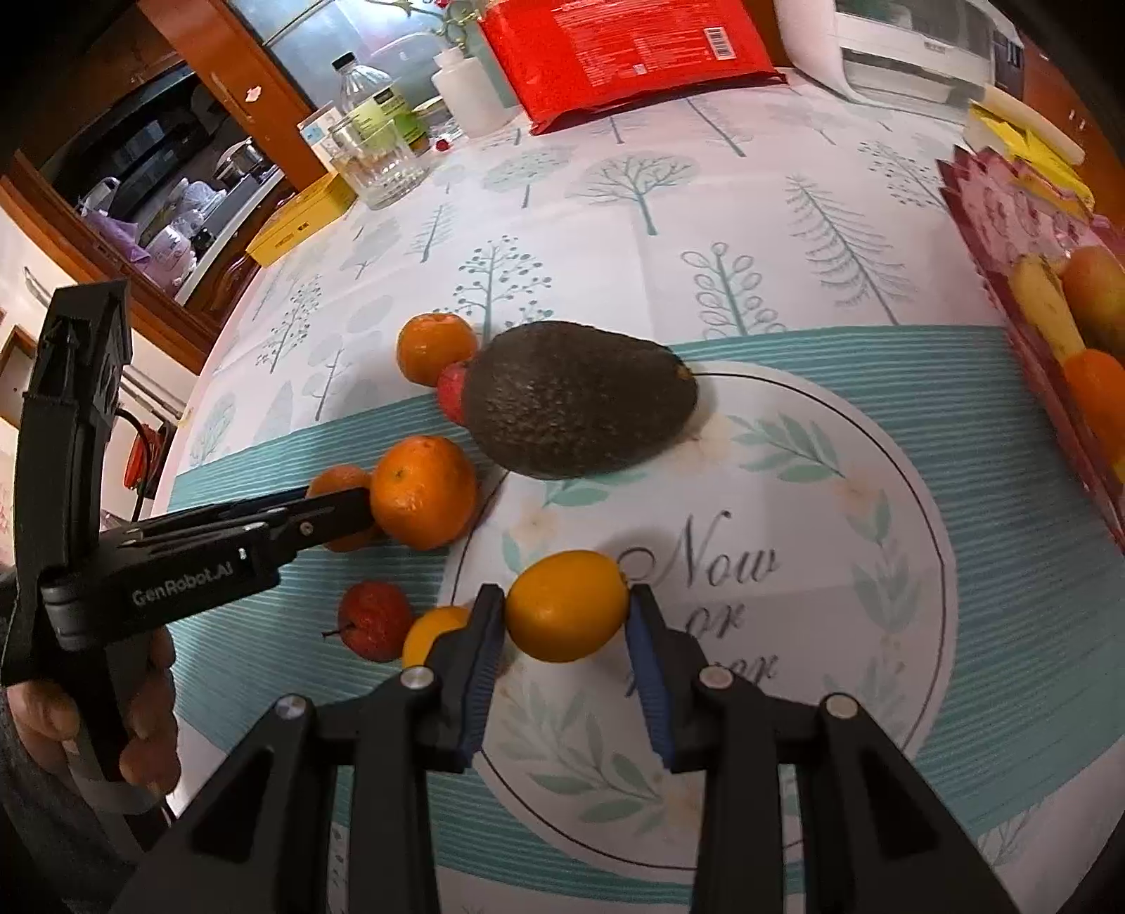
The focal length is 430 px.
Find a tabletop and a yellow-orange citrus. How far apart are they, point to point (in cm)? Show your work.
Tabletop: at (633, 210), depth ~ 23.2 cm
Yellow-orange citrus: at (566, 616), depth ~ 10.5 cm
Offset in the image plane ~ 21.2 cm
Depth offset = 23.2 - 10.5 = 12.7 cm
Total distance = sqrt(offset in the image plane**2 + depth offset**2) = sqrt(21.2**2 + 12.7**2) = 24.7 cm
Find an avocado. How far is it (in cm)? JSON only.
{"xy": [577, 396], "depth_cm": 13.1}
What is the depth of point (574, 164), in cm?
28.1
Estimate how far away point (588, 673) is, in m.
0.142
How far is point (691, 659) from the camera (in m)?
0.084
